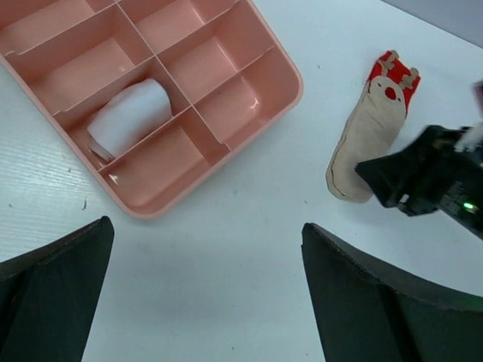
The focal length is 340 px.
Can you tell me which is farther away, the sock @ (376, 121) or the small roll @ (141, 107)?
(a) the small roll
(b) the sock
b
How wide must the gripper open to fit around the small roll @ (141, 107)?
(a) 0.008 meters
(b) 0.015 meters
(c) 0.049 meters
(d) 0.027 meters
c
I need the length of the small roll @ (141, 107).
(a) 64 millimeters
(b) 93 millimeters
b
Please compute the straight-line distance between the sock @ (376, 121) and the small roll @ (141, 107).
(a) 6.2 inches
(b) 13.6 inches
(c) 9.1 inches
b
